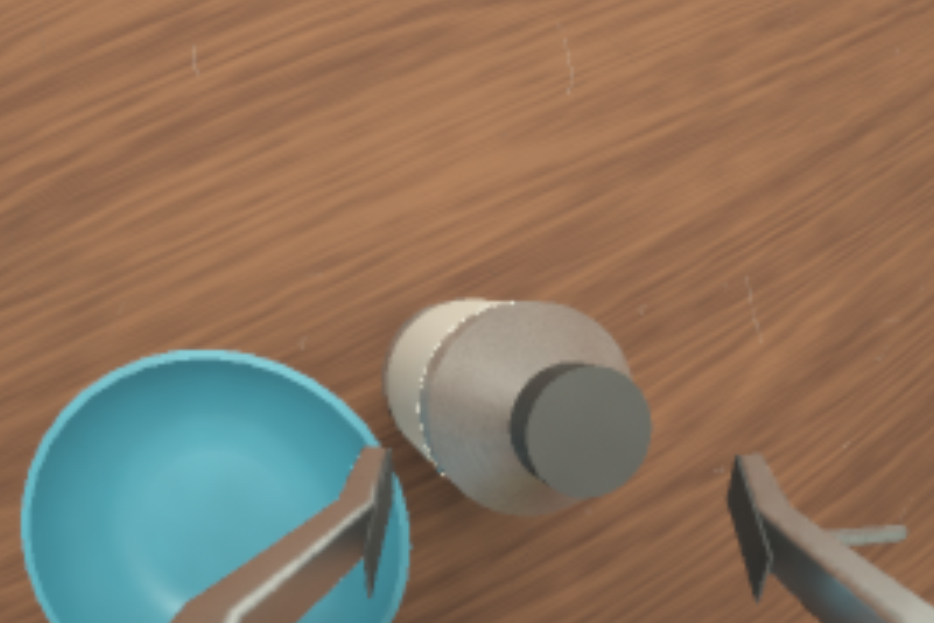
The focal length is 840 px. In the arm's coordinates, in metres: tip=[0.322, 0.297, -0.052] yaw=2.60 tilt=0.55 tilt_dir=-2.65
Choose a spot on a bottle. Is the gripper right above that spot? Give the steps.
Bottle: at (501, 411)
Spot straight below the gripper: (507, 444)
Error right in the image ≈ -0.002 m
Error up in the image ≈ 0.008 m
Image right, in the arm's axes = (cos(yaw), sin(yaw)) = (cos(2.60), sin(2.60)) = (-0.857, 0.516)
Image up, in the arm's axes = (-sin(yaw), cos(yaw)) = (-0.516, -0.857)
Move = error right · image right + error up · image up = -0.002 · (-0.857, 0.516) + 0.008 · (-0.516, -0.857) = (-0.002, -0.008) m
Goal = tip + move = (0.322, 0.297) + (-0.002, -0.008) = (0.320, 0.289) m
Length of the move = √((-0.002)² + (-0.008)²) = 0.008 m
Lined up (within 0.02 m)? 0.008 < 0.02, so yes
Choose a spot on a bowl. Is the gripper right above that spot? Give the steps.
Bowl: at (197, 509)
Spot straight below the gripper: (507, 444)
Error right in the image ≈ -0.081 m
Error up in the image ≈ -0.044 m
Image right, in the arm's axes = (cos(yaw), sin(yaw)) = (cos(2.60), sin(2.60)) = (-0.857, 0.516)
Image up, in the arm's axes = (-sin(yaw), cos(yaw)) = (-0.516, -0.857)
Move = error right · image right + error up · image up = -0.081 · (-0.857, 0.516) + (-0.044) · (-0.516, -0.857) = (0.092, -0.004) m
Goal = tip + move = (0.322, 0.297) + (0.092, -0.004) = (0.414, 0.293) m
Length of the move = √(0.092² + (-0.004)²) = 0.092 m
Lined up (within 0.02 m)? 0.092 ≥ 0.02, so no
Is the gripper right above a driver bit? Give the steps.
Driver bit: at (869, 533)
Spot straight below the gripper: (507, 444)
Error right in the image ≈ 0.205 m
Error up in the image ≈ -0.071 m
Image right, in the arm's axes = (cos(yaw), sin(yaw)) = (cos(2.60), sin(2.60)) = (-0.857, 0.516)
Image up, in the arm's axes = (-sin(yaw), cos(yaw)) = (-0.516, -0.857)
Move = error right · image right + error up · image up = 0.205 · (-0.857, 0.516) + (-0.071) · (-0.516, -0.857) = (-0.139, 0.167) m
Goal = tip + move = (0.322, 0.297) + (-0.139, 0.167) = (0.183, 0.464) m
Length of the move = √((-0.139)² + 0.167²) = 0.217 m
Lined up (within 0.02 m)? 0.217 ≥ 0.02, so no
